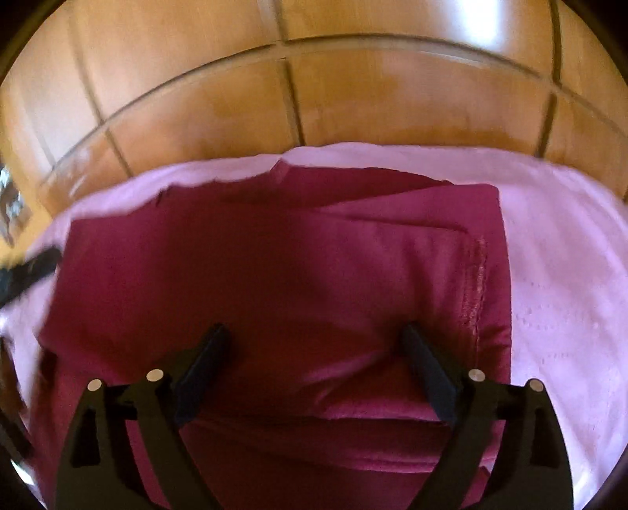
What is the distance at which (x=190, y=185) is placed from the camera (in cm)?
25.8

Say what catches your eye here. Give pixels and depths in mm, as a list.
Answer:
- sleeve (411, 243): 121 mm
- dark red knit garment (275, 275): 131 mm

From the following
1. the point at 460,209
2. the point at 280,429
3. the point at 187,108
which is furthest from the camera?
the point at 187,108

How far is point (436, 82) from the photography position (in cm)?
21.1

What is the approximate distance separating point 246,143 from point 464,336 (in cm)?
36.7

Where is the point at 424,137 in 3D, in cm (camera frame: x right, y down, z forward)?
(15.4, -16.8, 27.7)

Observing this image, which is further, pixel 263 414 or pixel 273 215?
pixel 273 215

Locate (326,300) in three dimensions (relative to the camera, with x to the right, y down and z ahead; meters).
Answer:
(0.007, 0.021, 0.120)

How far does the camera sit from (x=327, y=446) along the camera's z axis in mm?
84

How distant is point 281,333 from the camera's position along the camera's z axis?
0.374 feet

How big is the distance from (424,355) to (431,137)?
305mm

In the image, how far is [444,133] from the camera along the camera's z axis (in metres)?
0.26

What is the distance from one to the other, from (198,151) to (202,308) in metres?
0.33

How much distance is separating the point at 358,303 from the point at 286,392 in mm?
55

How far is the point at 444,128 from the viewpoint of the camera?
10.20 inches

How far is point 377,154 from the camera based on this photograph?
240 mm

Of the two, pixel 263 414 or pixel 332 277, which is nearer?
pixel 263 414

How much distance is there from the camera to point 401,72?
0.21 metres
